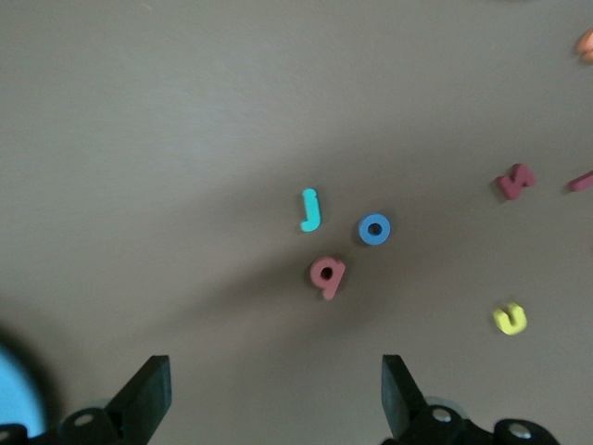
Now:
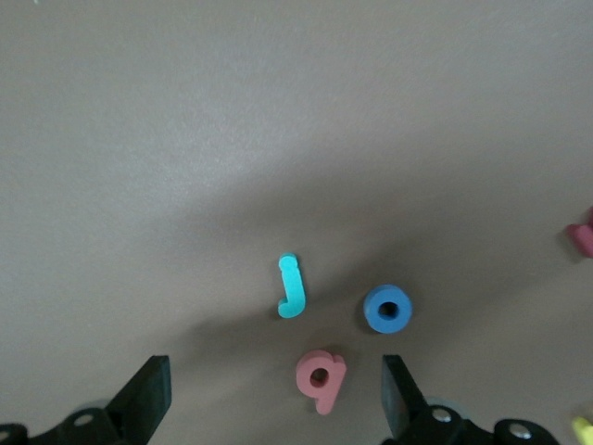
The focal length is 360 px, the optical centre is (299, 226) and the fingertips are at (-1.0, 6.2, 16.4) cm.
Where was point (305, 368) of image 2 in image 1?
[317, 267]
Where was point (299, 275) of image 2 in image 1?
[317, 202]
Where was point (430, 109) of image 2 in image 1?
[408, 95]
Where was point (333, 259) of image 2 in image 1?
[339, 193]
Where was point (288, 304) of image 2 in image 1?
[308, 222]
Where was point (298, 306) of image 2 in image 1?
[315, 223]
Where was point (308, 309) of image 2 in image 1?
[321, 225]
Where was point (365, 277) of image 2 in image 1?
[360, 206]
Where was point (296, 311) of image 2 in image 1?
[314, 226]
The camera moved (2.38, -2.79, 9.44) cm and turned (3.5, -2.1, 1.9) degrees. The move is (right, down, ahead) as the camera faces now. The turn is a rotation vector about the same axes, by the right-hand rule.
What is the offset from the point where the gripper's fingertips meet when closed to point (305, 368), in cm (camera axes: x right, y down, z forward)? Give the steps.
In image 1: (317, 267)
Lens distortion: small
Corrected for the turn = (317, 267) rotated by (-3.5, 2.1, -1.9) degrees = (332, 289)
Shift in y = 289 - 368 = -79 px
Pixels from centre = 289 - 226 = 63 px
Depth = (focal length × move down - pixels from centre × move ahead) / shift = (360 × (-2.79) - 63 × 9.44) / (-79) = (-1004.4 - 594.72) / (-79) = -1599.12 / (-79) = 20.2 cm
Right of the camera = (x - centre x) × depth / focal length = (305 - 299) × 20.2 / 360 = 0.3 cm
Down from the camera = (y - centre y) × depth / focal length = (368 - 226) × 20.2 / 360 = 8.0 cm
From the fingertips = (right, down, depth) - fingertips = (0.3, 8.0, 20.2) - (-1.0, 6.2, 16.4) = (1.3, 1.8, 3.8) cm
If I closed now, would that point be between the fingertips? no
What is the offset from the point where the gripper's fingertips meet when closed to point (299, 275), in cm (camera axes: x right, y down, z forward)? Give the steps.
In image 1: (317, 202)
Lens distortion: small
Corrected for the turn = (317, 202) rotated by (-3.5, 2.1, -1.9) degrees = (330, 223)
Shift in y = 223 - 275 = -52 px
Pixels from centre = 223 - 226 = -3 px
Depth = (focal length × move down - pixels from centre × move ahead) / shift = (360 × (-2.79) - (-3) × 9.44) / (-52) = (-1004.4 - (-28.32)) / (-52) = -976.08 / (-52) = 18.8 cm
Right of the camera = (x - centre x) × depth / focal length = (299 - 299) × 18.8 / 360 = 0.0 cm
Down from the camera = (y - centre y) × depth / focal length = (275 - 226) × 18.8 / 360 = 2.6 cm
From the fingertips = (right, down, depth) - fingertips = (0.0, 2.6, 18.8) - (-1.0, 6.2, 16.4) = (1.0, -3.6, 2.4) cm
If I closed now, would that point be between the fingertips? no
